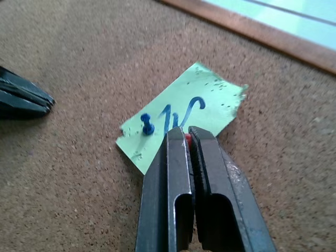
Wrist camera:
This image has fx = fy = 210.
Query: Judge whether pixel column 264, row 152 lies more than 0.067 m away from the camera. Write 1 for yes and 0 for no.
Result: 1
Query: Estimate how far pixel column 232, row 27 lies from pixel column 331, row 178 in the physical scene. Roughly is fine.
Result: 0.12 m
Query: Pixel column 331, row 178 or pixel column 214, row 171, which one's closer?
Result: pixel column 214, row 171
